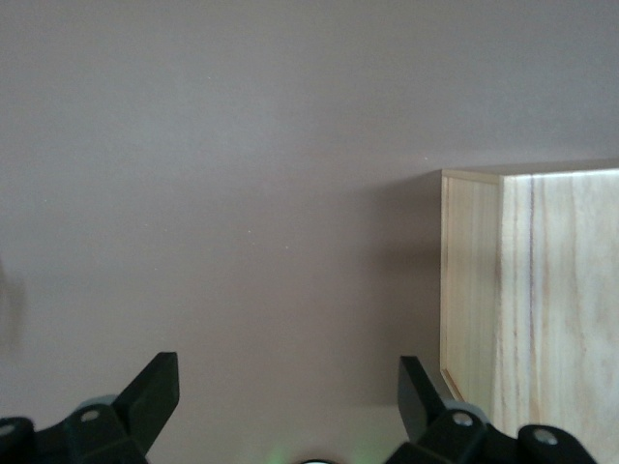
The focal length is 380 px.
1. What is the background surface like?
A plain, smooth grayish surface
2. Can you tell me which is farther away, the box at (542, 301) or the spot at (357, 324)?
The spot at (357, 324).
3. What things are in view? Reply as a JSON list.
["pale wooden box", "two black gripper fingers", "dark curved edge"]
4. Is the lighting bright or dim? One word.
Dim
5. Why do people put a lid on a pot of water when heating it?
A lid traps heat, so the water boils sooner.
6. How far does the camera sit from the spot at (301, 389)?
66.9cm.
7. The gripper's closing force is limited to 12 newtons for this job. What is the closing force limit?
The closing force is limited to 12 newtons.
